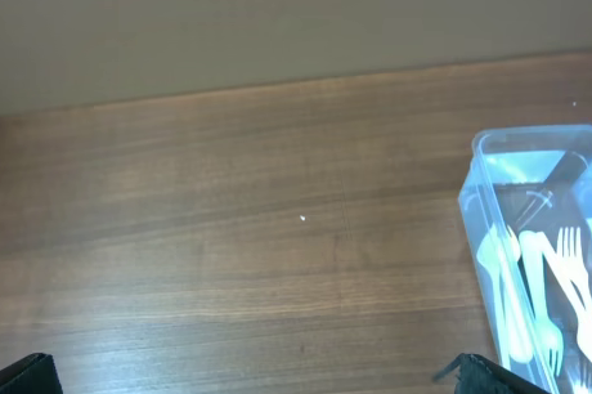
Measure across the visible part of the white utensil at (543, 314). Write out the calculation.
Physical size ≈ 15.5 cm
Edge pixels: (523, 232), (558, 374)
Apparent size = √((558 − 523)² + (374 − 232)²) = 146 px
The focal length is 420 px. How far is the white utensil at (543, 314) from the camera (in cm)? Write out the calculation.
Depth = focal length × physical size ÷ apparent size = 420 × 15.5 ÷ 146 = 44.6 cm
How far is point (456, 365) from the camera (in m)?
0.422
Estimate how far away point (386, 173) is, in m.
0.553
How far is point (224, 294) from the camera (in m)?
0.493
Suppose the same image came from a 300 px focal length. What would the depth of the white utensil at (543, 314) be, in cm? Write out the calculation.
Depth = focal length × physical size ÷ apparent size = 300 × 15.5 ÷ 146 = 31.8 cm
